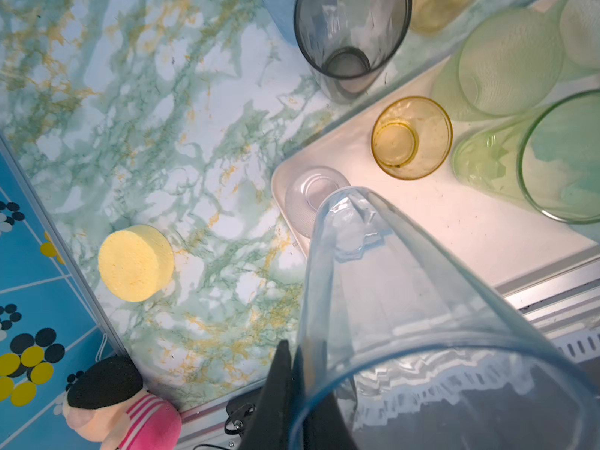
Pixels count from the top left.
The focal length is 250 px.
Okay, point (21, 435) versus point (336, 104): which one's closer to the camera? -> point (336, 104)
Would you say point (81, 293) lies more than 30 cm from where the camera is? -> yes
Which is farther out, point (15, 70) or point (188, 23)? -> point (15, 70)
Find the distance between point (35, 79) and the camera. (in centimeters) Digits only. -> 36.9
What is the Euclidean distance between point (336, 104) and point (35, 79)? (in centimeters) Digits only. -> 46.5
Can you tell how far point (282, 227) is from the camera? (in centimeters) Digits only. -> 36.0
